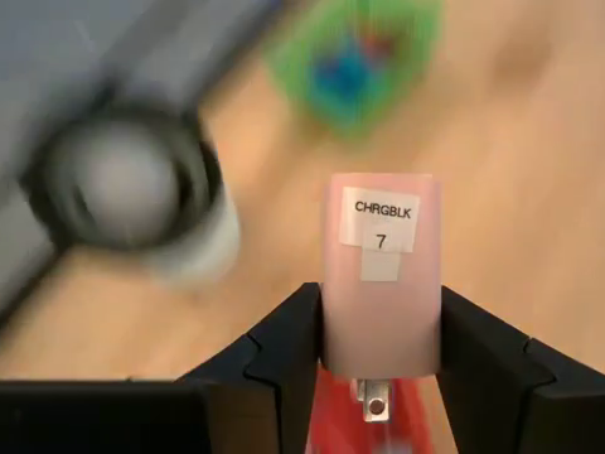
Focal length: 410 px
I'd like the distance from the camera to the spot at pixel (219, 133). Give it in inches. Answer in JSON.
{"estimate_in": 18.3}
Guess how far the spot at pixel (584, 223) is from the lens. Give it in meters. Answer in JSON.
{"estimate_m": 0.339}
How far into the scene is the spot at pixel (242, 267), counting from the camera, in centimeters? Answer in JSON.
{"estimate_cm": 39.8}
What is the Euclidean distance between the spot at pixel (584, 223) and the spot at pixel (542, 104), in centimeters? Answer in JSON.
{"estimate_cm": 13.2}
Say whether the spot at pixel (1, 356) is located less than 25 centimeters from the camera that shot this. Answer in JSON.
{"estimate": false}
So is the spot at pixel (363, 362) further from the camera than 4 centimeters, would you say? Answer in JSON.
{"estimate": true}
